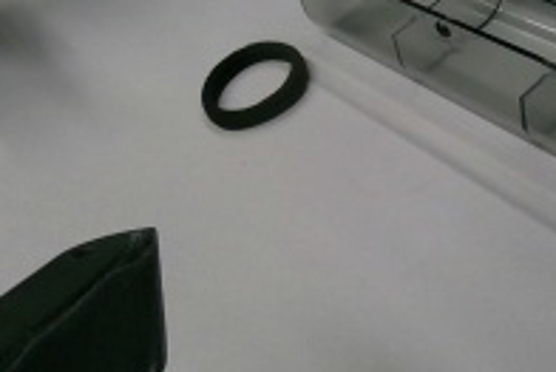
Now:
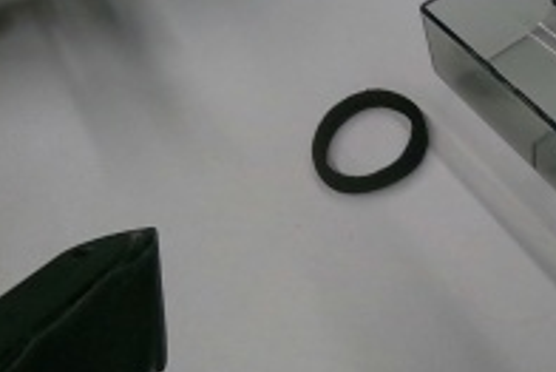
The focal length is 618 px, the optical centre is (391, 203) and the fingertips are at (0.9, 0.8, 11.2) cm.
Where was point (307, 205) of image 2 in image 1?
[205, 147]
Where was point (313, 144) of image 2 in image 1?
[203, 95]
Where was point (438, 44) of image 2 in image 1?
out of view
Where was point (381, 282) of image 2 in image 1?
[275, 189]
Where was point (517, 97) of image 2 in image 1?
out of view
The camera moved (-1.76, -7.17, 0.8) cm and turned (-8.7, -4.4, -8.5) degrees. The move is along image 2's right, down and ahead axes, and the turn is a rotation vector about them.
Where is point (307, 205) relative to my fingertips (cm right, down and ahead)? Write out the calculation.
In image 1: (205, 147)
Lens distortion: small
With the camera's turn undone = (205, 147) rotated by (8.7, 4.4, 8.5) degrees = (268, 29)
Disparity in y = 29 - 205 = -176 px
Pixels from centre = 29 - 203 = -174 px
Depth = (focal length × move down - pixels from centre × move ahead) / disparity = (618 × (-7.17) - (-174) × 0.8) / (-176) = (-4431.06 - (-139.2)) / (-176) = -4291.86 / (-176) = 24.4 cm
Right of the camera = (x - centre x) × depth / focal length = (307 - 391) × 24.4 / 618 = -3.3 cm
Down from the camera = (y - centre y) × depth / focal length = (205 - 203) × 24.4 / 618 = 0.1 cm
Offset = (right, down, depth) - fingertips = (-3.3, 0.1, 24.4) - (0.9, 0.8, 11.2) = (-4.2, -0.7, 13.2) cm
Is that point where the fingertips would close? no
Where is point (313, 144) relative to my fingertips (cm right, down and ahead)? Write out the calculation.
In image 1: (203, 95)
Lens distortion: small
With the camera's turn undone = (203, 95) rotated by (8.7, 4.4, 8.5) degrees = (272, -26)
Disparity in y = -26 - 144 = -170 px
Pixels from centre = -26 - 203 = -229 px
Depth = (focal length × move down - pixels from centre × move ahead) / disparity = (618 × (-7.17) - (-229) × 0.8) / (-170) = (-4431.06 - (-183.2)) / (-170) = -4247.86 / (-170) = 25.0 cm
Right of the camera = (x - centre x) × depth / focal length = (313 - 391) × 25.0 / 618 = -3.2 cm
Down from the camera = (y - centre y) × depth / focal length = (144 - 203) × 25.0 / 618 = -2.4 cm
Offset = (right, down, depth) - fingertips = (-3.2, -2.4, 25.0) - (0.9, 0.8, 11.2) = (-4.1, -3.2, 13.8) cm
Is that point where the fingertips would close? no
